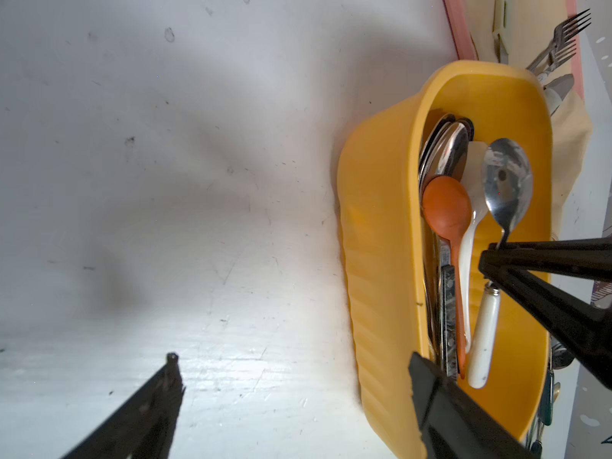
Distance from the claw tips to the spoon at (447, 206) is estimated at 0.16 m.
